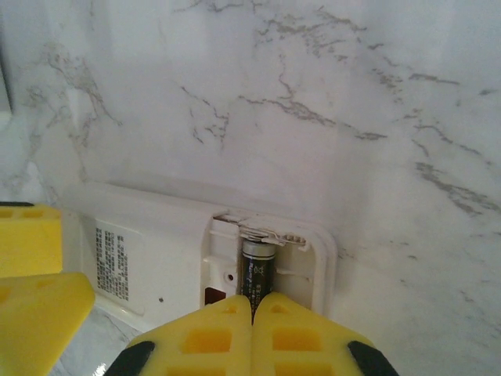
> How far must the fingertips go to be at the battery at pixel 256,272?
13 mm, roughly.
